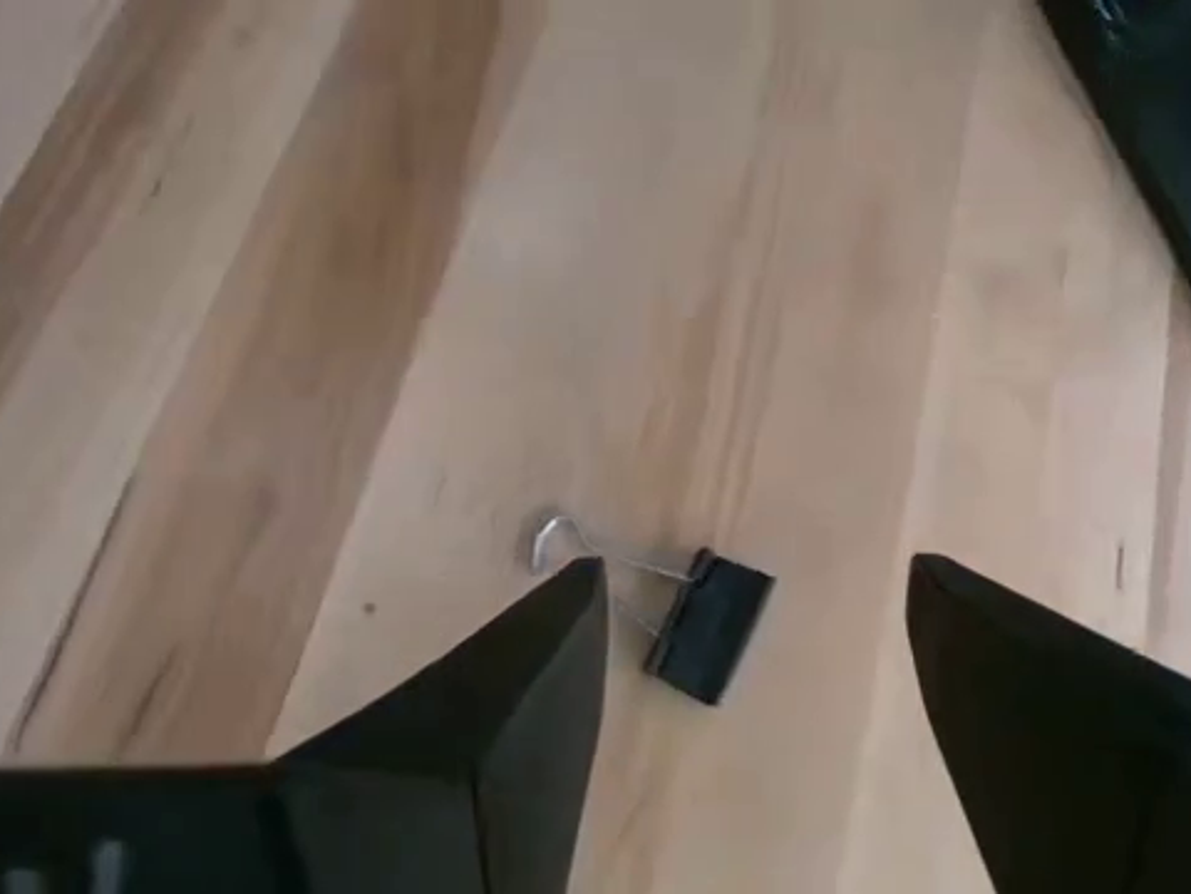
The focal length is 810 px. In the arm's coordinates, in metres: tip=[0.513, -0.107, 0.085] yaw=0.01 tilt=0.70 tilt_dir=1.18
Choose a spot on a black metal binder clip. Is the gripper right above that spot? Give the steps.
Black metal binder clip: at (703, 634)
Where the gripper would land: (618, 622)
Offset right in the image ≈ 0.018 m
Offset up in the image ≈ -0.002 m
Image right, in the arm's axes = (cos(yaw), sin(yaw)) = (cos(0.01), sin(0.01)) = (1.000, 0.010)
Image up, in the arm's axes = (-sin(yaw), cos(yaw)) = (-0.010, 1.000)
Move = offset right × image right + offset up × image up = 0.018 × (1.000, 0.010) + (-0.002) × (-0.010, 1.000) = (0.018, -0.002) m
Goal = tip + move = (0.513, -0.107) + (0.018, -0.002) = (0.531, -0.109) m
Distance to move = √(0.018² + (-0.002)²) = 0.018 m
Lined up (within 0.02 m)? 0.018 < 0.02, so yes
